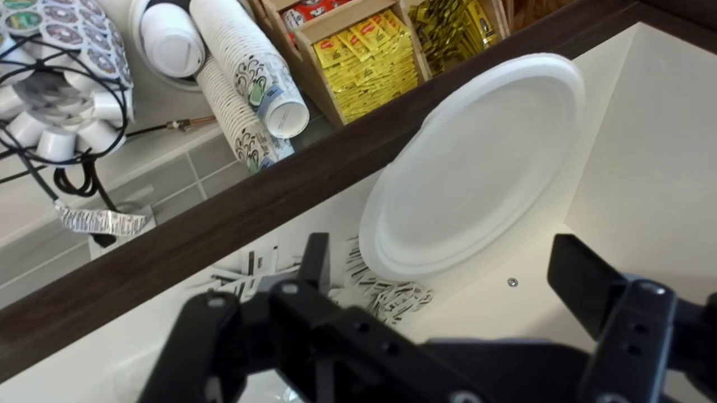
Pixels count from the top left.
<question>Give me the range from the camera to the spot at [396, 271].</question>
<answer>15.1 in</answer>
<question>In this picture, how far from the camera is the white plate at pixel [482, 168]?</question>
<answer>14.0 in</answer>
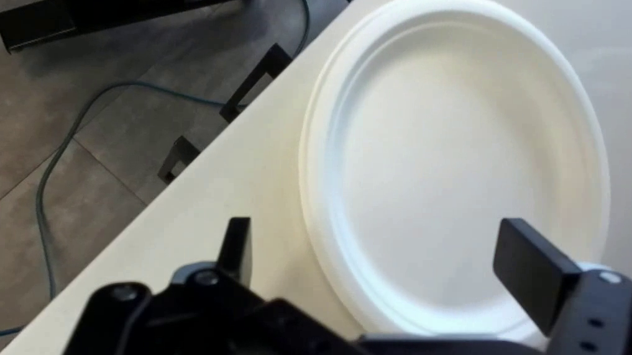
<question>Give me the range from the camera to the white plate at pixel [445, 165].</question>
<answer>11.7 in</answer>
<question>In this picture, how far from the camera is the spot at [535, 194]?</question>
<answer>12.7 in</answer>
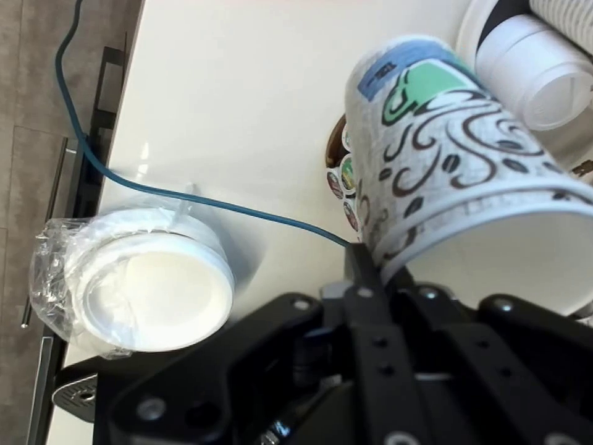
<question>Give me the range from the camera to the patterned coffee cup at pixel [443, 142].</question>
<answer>5.9 in</answer>
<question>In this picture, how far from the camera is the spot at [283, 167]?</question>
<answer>24.6 in</answer>
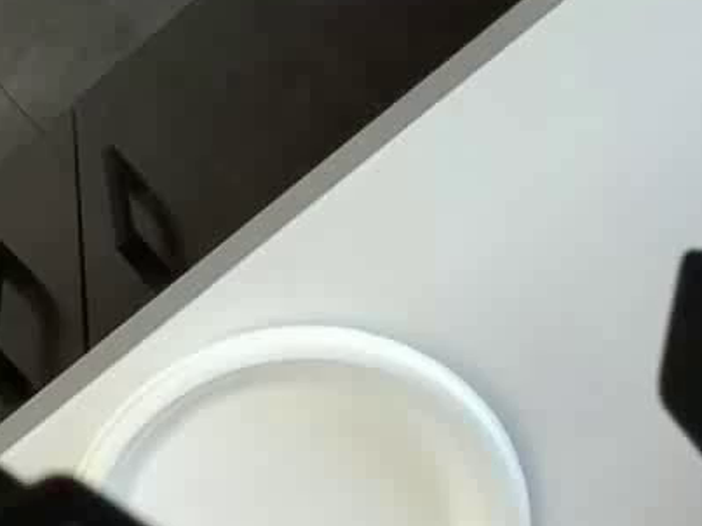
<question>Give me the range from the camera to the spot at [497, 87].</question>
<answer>23.3 in</answer>
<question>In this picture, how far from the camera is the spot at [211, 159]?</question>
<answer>35.6 in</answer>
